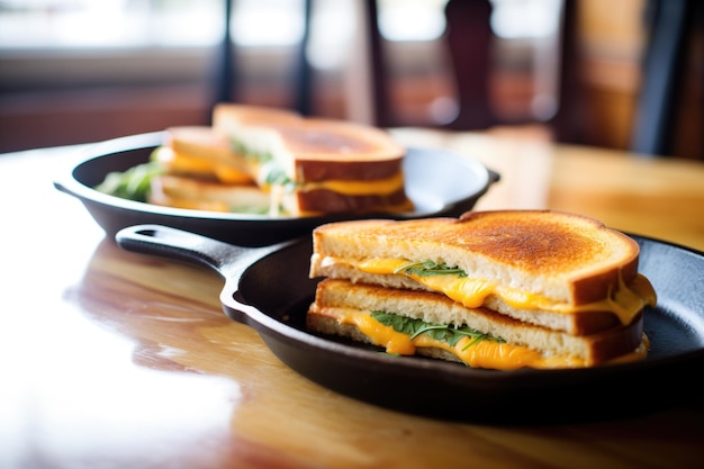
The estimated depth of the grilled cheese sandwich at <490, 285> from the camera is 43.6 cm.
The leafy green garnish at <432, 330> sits 44.0 cm from the camera.
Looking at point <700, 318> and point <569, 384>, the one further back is point <700, 318>.
